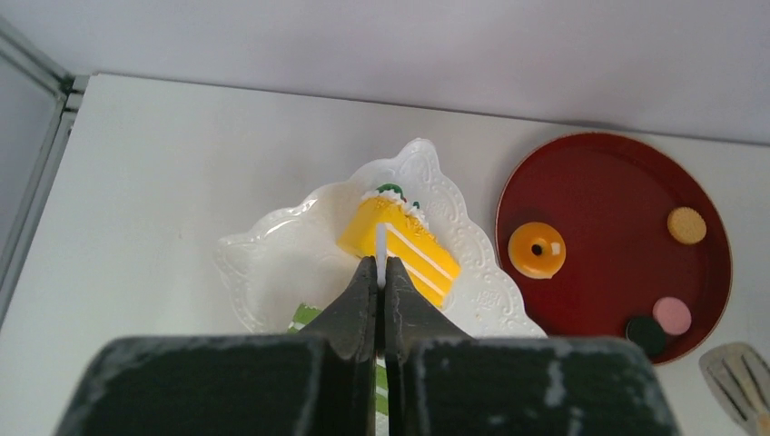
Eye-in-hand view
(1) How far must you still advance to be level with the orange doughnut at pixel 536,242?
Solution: 19.8 cm
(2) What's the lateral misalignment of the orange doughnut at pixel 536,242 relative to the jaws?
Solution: right by 18.4 cm
